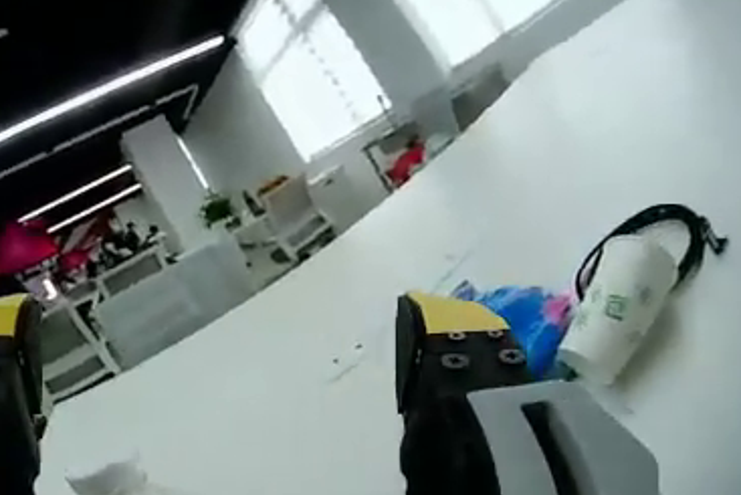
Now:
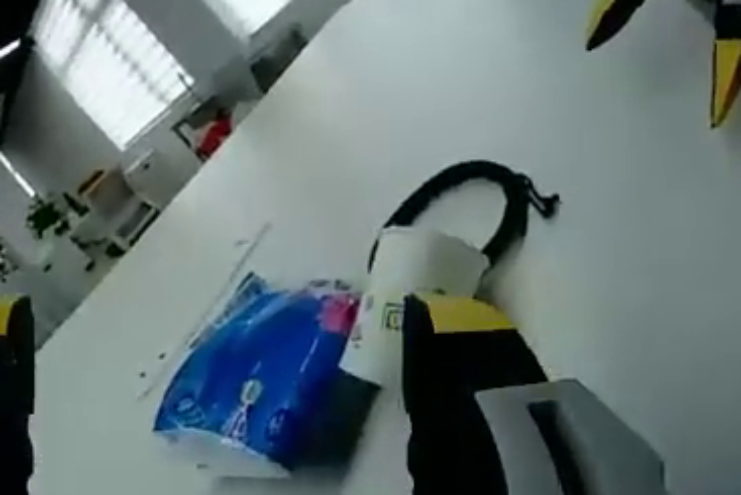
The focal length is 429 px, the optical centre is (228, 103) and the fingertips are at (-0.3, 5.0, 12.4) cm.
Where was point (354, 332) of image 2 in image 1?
[576, 319]
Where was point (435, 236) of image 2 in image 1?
[653, 247]
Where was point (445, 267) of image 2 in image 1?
[655, 272]
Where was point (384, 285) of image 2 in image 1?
[612, 279]
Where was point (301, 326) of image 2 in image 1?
[528, 316]
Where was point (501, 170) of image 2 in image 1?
[689, 213]
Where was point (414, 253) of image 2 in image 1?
[638, 255]
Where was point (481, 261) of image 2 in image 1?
[674, 276]
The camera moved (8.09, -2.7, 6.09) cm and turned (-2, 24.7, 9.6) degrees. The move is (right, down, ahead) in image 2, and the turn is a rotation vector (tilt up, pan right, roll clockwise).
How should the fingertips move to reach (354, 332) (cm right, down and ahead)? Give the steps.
Match in image 1: (576, 319)
Lens distortion: too large to triangulate
Depth ≈ 20.4 cm
Right of the camera ≈ 6.9 cm
Down from the camera ≈ 12.5 cm
From the fingertips = (right, down, depth) - fingertips = (6.9, 12.5, 20.4) - (-0.3, 5.0, 12.4) = (7.2, 7.5, 8.0) cm
Between the fingers? no
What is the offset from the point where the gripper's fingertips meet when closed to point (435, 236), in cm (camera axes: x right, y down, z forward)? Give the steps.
Match in image 1: (653, 247)
Lens distortion: too large to triangulate
Depth ≈ 20.4 cm
Right of the camera ≈ 11.1 cm
Down from the camera ≈ 7.2 cm
From the fingertips = (right, down, depth) - fingertips = (11.1, 7.2, 20.4) - (-0.3, 5.0, 12.4) = (11.4, 2.2, 8.0) cm
Between the fingers? no
